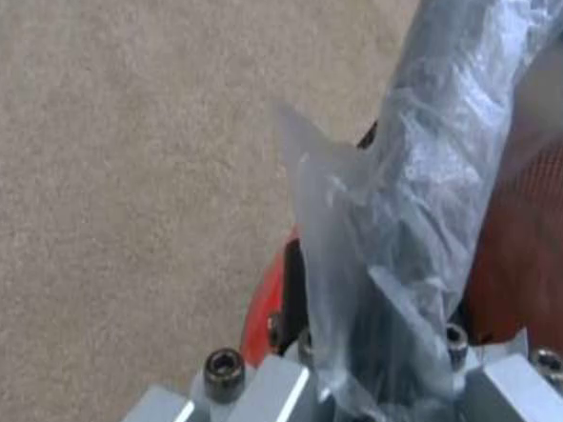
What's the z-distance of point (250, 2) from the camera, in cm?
58.6 cm.
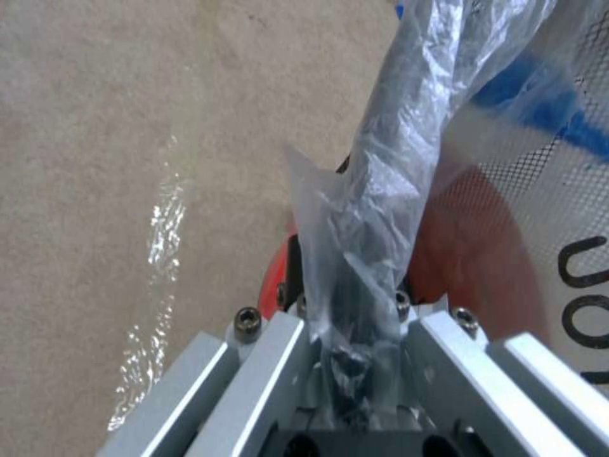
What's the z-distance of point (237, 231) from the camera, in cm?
44.3 cm.
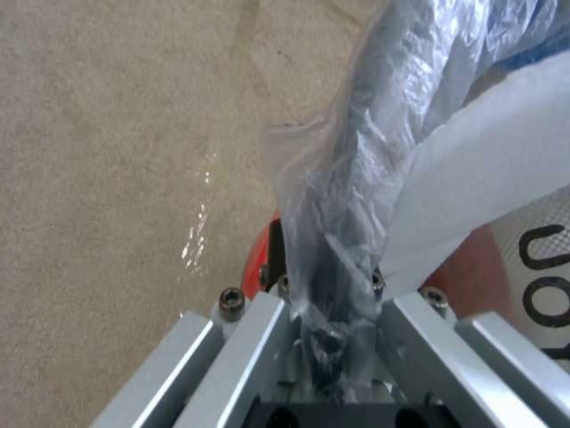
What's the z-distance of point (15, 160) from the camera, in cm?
37.5 cm.
